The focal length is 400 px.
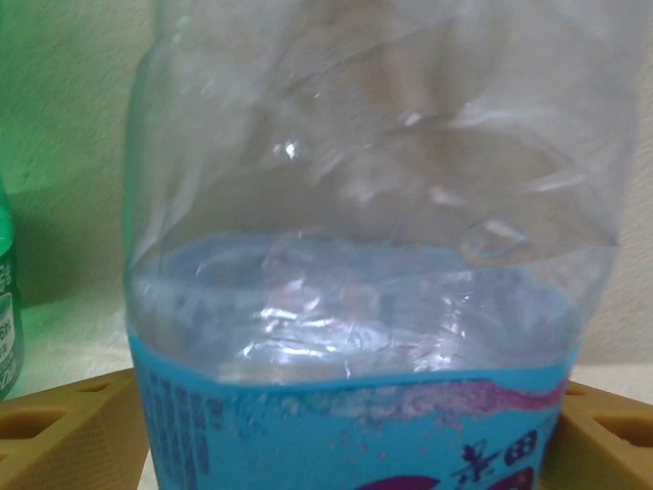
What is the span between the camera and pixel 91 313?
0.10 m

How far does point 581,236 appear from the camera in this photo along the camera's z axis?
0.09 metres

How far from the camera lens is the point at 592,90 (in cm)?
7.8

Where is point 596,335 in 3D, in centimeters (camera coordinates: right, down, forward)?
(6.5, 2.2, 9.6)

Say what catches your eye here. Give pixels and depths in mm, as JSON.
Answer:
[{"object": "blue label", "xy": [347, 434], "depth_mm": 50}]

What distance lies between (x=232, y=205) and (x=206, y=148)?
14 millimetres

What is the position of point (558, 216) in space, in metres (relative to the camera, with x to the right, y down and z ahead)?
(0.051, -0.006, 0.087)

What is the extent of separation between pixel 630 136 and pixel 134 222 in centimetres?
10.8

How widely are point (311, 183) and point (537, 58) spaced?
5.0 cm

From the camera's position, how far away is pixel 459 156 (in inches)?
3.29

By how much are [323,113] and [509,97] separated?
3.7 centimetres

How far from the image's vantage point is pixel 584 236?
0.09m

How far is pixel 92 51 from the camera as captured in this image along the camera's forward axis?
0.265 ft

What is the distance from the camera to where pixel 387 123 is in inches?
3.23

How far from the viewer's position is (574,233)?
0.09 metres
